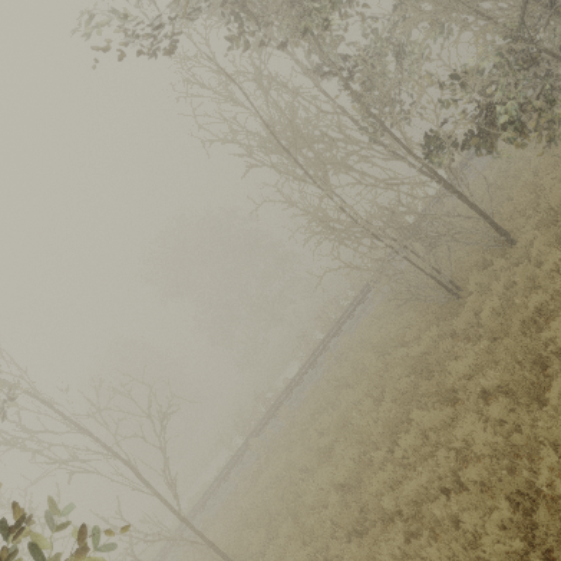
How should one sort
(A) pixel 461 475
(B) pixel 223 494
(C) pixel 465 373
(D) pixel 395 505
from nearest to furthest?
1. (A) pixel 461 475
2. (D) pixel 395 505
3. (C) pixel 465 373
4. (B) pixel 223 494

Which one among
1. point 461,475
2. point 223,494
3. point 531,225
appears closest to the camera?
point 461,475

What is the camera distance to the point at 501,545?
568 cm

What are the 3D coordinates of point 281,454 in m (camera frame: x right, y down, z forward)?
(-0.04, 6.36, 17.35)

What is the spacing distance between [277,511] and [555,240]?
1077cm

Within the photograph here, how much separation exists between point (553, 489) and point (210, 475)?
108 feet

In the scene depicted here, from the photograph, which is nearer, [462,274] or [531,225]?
[531,225]

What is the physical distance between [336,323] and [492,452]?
1699cm

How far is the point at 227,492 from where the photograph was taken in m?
21.6

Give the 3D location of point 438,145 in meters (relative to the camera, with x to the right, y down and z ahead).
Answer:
(3.63, -3.18, 10.97)

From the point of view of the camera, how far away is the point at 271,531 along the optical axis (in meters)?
13.2

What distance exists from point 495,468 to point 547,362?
209cm

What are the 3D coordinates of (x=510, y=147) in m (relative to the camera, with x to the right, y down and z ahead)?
(8.69, -5.16, 18.25)

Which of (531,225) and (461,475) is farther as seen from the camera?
(531,225)

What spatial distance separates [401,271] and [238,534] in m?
10.1

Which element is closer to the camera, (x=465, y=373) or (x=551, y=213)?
(x=465, y=373)

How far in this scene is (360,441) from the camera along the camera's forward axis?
40.1 feet

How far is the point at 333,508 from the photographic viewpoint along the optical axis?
34.8 ft

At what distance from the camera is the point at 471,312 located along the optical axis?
1137 centimetres

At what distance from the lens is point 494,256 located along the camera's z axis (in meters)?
12.3

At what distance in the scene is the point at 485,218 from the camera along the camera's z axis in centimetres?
1220

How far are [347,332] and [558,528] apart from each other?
1657cm
